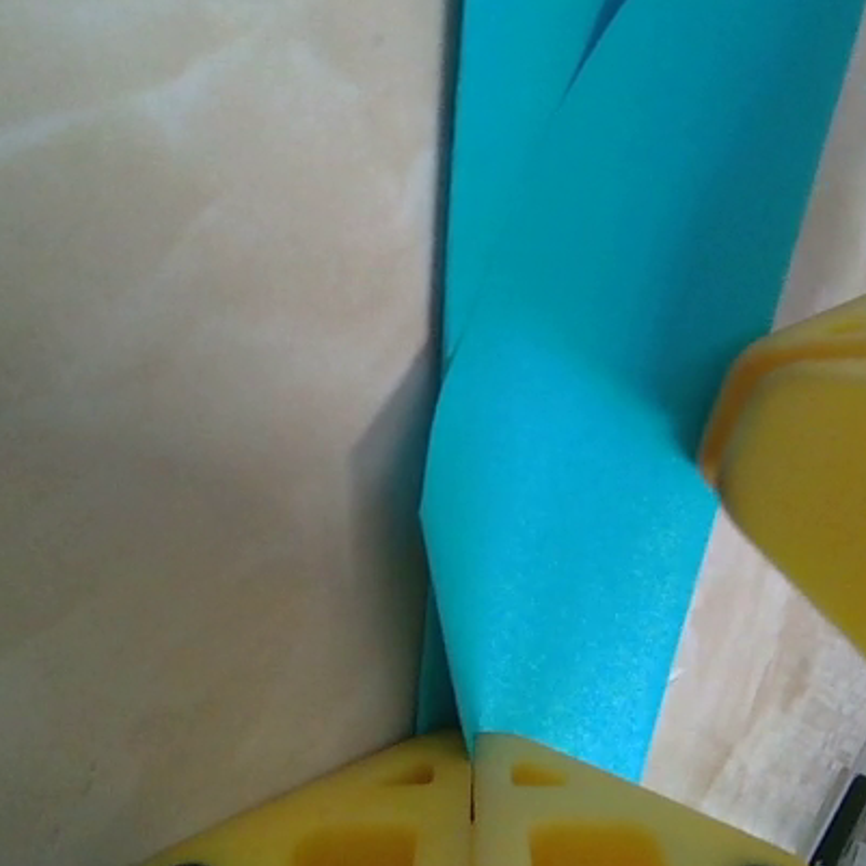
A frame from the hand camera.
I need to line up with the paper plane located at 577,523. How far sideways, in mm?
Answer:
right: 11 mm
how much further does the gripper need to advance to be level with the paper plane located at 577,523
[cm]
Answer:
1.0 cm
